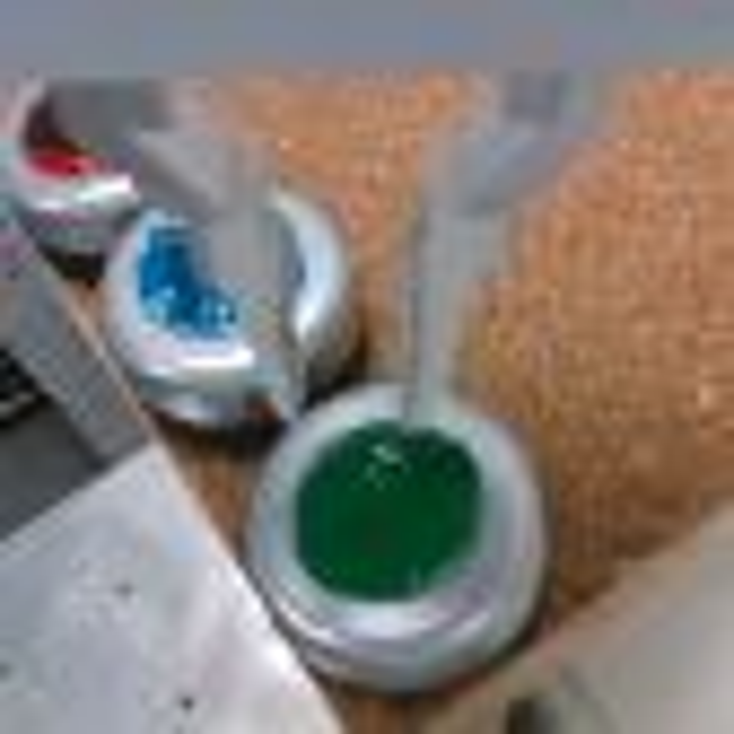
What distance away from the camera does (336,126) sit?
0.317m

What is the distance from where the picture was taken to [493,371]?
0.259m

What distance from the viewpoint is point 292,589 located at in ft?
0.656

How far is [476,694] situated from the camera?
0.218 metres

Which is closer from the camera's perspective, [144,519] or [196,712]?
[196,712]

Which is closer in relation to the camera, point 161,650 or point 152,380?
point 152,380

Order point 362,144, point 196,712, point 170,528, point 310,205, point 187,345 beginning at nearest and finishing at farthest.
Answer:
point 187,345 → point 310,205 → point 362,144 → point 196,712 → point 170,528

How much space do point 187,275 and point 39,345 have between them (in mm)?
1234

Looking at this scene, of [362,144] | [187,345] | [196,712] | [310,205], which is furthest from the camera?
[196,712]

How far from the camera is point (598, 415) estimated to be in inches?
9.75

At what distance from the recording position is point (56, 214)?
10.49 inches

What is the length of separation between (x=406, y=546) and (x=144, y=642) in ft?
1.829

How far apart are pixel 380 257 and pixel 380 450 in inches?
3.85

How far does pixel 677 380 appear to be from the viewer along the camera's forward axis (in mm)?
250

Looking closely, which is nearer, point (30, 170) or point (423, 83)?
point (30, 170)

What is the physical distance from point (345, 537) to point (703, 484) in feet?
0.316

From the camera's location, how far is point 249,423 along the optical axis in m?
0.241

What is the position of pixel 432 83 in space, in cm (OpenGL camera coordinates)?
(2.0, 9.9, -32.0)

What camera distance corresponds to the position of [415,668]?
0.196m

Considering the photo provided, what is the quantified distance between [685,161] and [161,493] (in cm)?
56.9

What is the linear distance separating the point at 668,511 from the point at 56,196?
0.189 metres

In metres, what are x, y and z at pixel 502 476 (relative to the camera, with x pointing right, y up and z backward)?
(0.028, -0.024, -0.207)

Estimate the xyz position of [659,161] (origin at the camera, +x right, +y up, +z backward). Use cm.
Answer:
(8.8, 6.5, -28.8)
